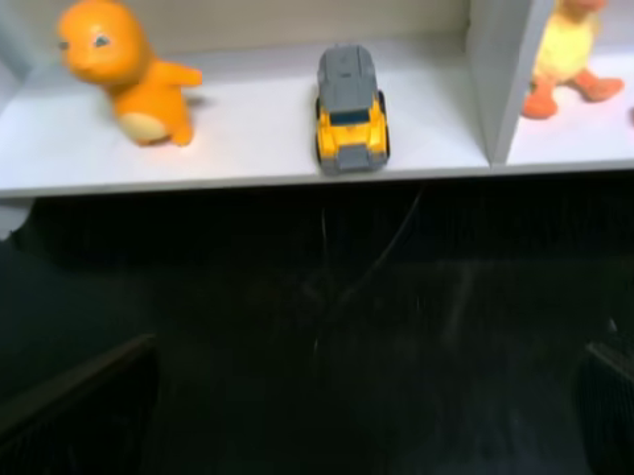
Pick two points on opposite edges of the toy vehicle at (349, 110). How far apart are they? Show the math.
Real size ≈ 10.2 cm
Edge pixels: (343, 47), (355, 169)
Apparent size = sqrt((355 - 343)^2 + (169 - 47)^2) = 123 px
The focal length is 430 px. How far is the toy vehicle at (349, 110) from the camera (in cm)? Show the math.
Depth = focal length * real size / apparent size = 430 * 10.2 / 123 = 35.7 cm
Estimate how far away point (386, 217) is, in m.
0.459
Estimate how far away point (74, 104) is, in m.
0.459
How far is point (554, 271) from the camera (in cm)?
40.6
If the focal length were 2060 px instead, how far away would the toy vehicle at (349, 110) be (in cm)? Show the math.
Depth = focal length * real size / apparent size = 2060 * 10.2 / 123 = 170.8 cm
